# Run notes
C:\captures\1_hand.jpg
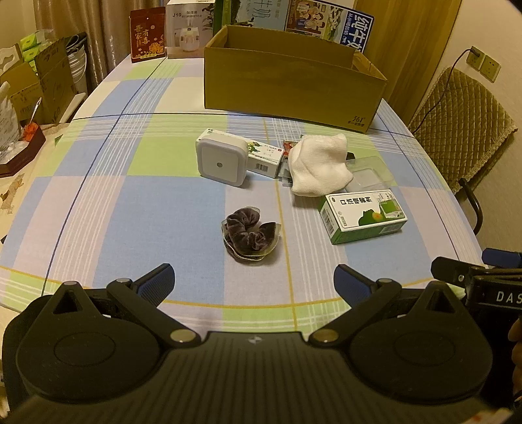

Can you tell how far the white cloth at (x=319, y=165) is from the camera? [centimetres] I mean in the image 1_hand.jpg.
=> 29.7
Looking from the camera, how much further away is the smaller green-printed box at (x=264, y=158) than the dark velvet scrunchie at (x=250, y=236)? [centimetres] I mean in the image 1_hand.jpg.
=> 8.8
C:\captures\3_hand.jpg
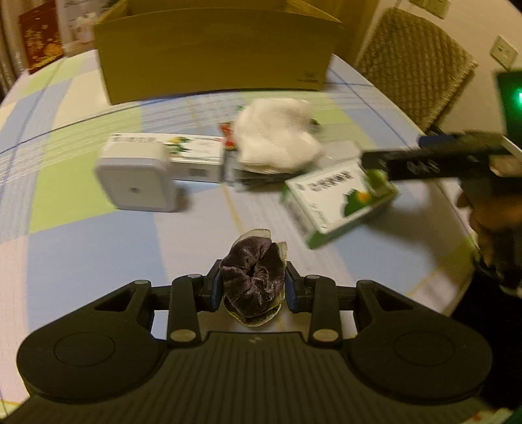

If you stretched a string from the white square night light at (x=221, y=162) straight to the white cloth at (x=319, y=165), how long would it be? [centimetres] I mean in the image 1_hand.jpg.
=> 12.3
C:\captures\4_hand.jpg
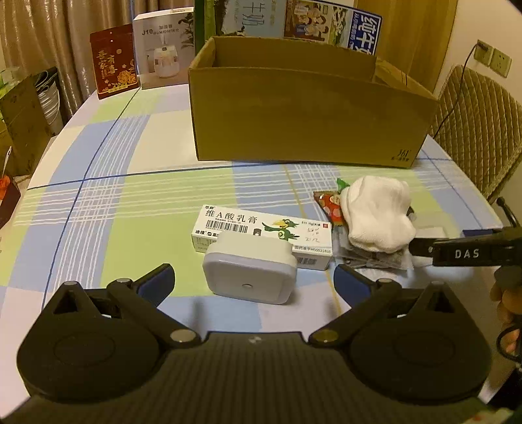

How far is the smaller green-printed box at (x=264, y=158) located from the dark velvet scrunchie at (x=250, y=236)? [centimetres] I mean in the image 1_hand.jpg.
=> 13.1
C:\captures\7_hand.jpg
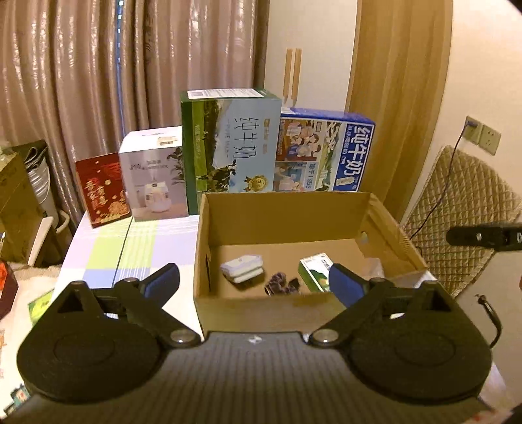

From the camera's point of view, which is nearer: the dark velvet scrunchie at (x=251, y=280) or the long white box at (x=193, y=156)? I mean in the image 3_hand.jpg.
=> dark velvet scrunchie
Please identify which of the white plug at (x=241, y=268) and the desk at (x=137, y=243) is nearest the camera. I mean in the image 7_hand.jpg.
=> white plug
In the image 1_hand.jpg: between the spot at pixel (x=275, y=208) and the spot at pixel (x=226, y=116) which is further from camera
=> spot at pixel (x=226, y=116)
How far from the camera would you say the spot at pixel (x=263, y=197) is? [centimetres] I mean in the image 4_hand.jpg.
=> 28.3
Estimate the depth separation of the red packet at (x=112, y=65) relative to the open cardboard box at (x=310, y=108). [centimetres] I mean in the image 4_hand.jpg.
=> 15.6
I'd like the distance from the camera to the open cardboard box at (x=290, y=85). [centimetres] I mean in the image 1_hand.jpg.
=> 38.8
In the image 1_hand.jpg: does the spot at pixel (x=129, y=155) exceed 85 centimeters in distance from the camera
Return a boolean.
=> false
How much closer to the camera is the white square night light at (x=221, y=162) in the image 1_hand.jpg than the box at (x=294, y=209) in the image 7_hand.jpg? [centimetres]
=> 15.5
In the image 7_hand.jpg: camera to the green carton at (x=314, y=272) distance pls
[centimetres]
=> 41.0
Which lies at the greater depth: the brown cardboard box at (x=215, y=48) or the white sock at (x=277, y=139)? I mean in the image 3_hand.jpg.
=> brown cardboard box
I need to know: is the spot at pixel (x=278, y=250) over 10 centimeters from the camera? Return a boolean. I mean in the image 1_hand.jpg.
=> true
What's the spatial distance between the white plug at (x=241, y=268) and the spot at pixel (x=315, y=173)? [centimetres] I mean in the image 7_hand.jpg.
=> 35.3
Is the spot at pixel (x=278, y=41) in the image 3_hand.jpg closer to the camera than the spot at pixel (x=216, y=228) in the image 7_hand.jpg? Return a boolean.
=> true
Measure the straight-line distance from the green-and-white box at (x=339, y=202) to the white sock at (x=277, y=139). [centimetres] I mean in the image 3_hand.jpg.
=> 7.8
